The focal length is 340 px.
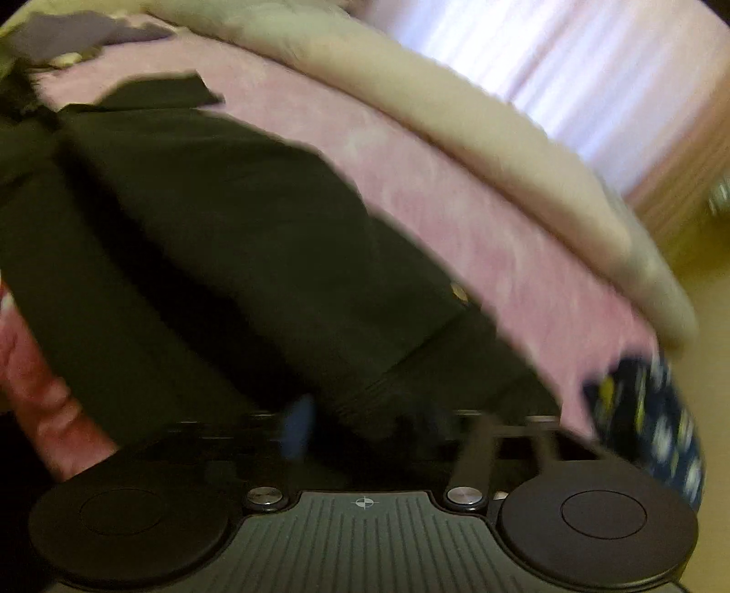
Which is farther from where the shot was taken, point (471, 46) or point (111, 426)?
point (471, 46)

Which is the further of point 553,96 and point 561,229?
point 553,96

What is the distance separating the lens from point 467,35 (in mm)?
1259

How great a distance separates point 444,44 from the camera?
134.0cm

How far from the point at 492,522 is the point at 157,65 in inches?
36.25

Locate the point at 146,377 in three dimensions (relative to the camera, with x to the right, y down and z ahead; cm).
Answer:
(-11.5, 3.1, 15.4)

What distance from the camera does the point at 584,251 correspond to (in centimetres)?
61.6

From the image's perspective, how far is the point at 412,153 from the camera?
2.054ft

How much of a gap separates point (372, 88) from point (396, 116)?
8.9cm

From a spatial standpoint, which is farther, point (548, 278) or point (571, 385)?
point (548, 278)

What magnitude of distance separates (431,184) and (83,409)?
583 mm

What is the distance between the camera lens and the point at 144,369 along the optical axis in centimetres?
15.5

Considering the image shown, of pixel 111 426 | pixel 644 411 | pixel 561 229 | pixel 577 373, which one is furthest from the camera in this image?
pixel 561 229

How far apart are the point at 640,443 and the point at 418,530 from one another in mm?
401

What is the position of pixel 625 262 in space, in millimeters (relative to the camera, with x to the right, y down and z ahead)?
(578, -122, 587)

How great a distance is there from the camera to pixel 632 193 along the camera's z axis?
130.7 cm

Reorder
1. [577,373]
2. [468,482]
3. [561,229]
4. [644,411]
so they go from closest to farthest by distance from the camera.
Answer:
1. [468,482]
2. [644,411]
3. [577,373]
4. [561,229]

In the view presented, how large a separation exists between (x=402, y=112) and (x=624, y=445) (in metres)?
0.732

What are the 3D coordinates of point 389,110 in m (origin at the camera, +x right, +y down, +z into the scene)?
(0.057, -0.460, 0.659)

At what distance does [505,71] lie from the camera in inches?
51.20

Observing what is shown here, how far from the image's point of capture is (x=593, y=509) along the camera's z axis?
0.046 meters

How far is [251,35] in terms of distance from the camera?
0.627 meters

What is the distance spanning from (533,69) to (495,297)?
1615 millimetres
